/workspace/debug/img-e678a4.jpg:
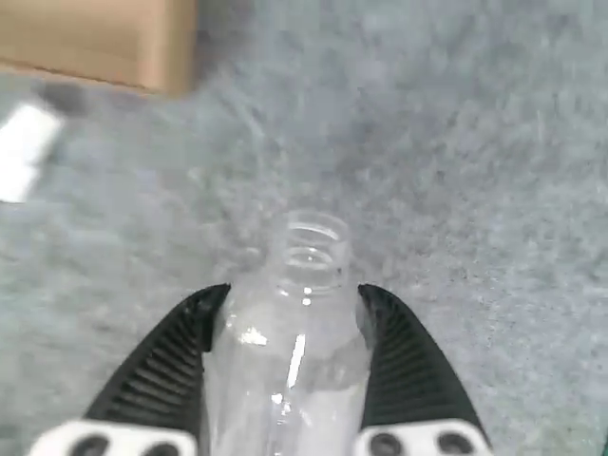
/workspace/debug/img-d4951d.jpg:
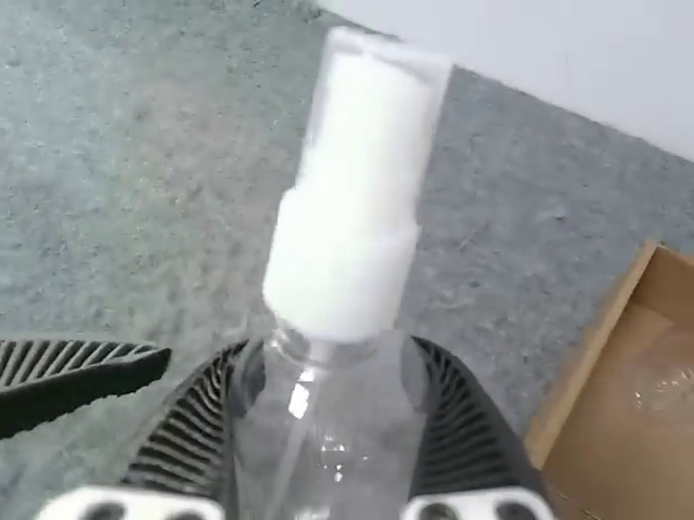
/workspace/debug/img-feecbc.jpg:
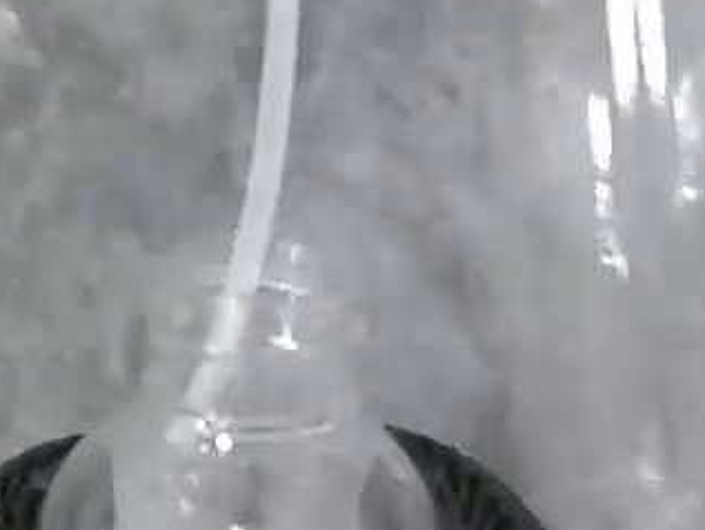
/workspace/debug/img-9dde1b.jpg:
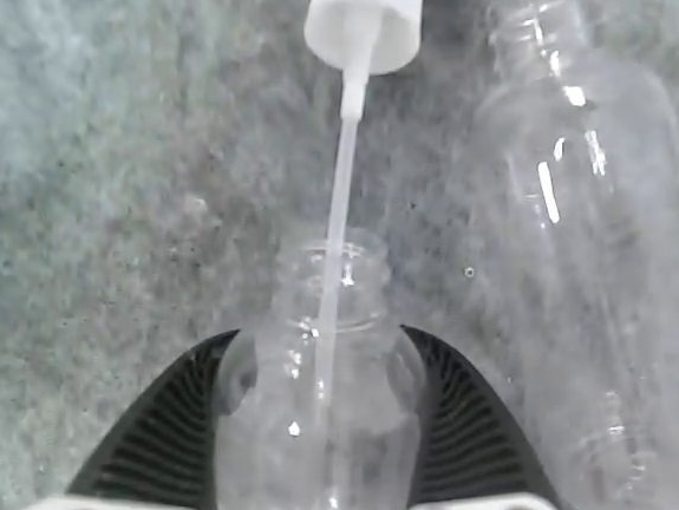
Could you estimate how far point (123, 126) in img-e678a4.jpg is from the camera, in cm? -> 18 cm
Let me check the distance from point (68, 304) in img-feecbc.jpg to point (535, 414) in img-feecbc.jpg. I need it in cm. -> 8 cm
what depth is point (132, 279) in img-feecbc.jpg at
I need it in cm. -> 15 cm
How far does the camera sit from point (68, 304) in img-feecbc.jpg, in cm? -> 15 cm
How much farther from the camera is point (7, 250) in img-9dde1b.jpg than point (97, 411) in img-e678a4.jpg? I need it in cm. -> 6 cm
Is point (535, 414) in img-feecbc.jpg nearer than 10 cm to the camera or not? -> no
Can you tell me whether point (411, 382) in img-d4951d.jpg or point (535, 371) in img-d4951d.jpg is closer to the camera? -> point (411, 382) in img-d4951d.jpg
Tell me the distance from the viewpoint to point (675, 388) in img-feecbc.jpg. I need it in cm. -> 16 cm
